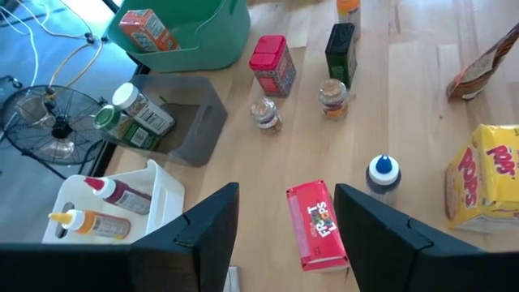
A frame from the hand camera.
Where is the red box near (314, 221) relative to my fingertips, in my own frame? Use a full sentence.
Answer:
Using the gripper's own axes, the move from the fingertips to the red box near (314, 221) is 35 mm to the right, 82 mm down and 96 mm forward.
